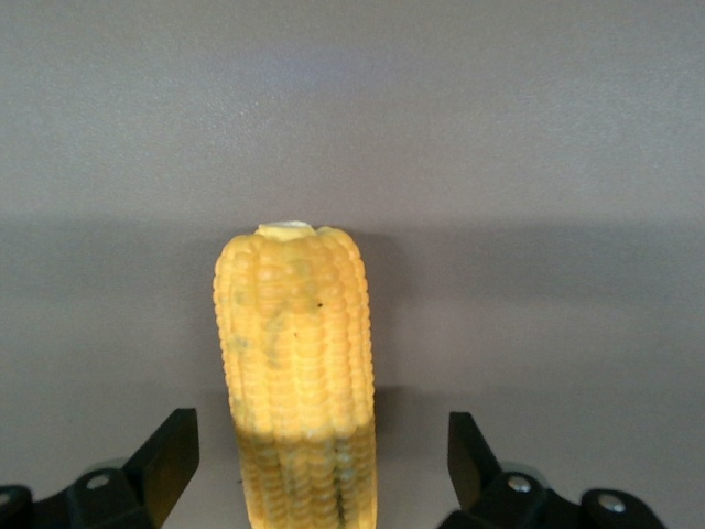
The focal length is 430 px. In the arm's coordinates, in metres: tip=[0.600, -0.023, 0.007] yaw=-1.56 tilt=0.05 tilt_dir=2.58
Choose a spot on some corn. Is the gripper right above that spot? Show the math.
Corn: pixel (290, 285)
Where the gripper would land: (327, 421)
Offset right in the image ≈ -0.005 m
Offset up in the image ≈ 0.061 m
Image right, in the arm's axes = (cos(yaw), sin(yaw)) = (cos(-1.56), sin(-1.56)) = (0.011, -1.000)
Image up, in the arm's axes = (-sin(yaw), cos(yaw)) = (1.000, 0.011)
Move = offset right × image right + offset up × image up = -0.005 × (0.011, -1.000) + 0.061 × (1.000, 0.011) = (0.061, 0.006) m
Goal = tip + move = (0.600, -0.023) + (0.061, 0.006) = (0.661, -0.017) m
Length of the move = √(0.061² + 0.006²) = 0.061 m
Lined up (within 0.02 m)? 0.061 ≥ 0.02, so no
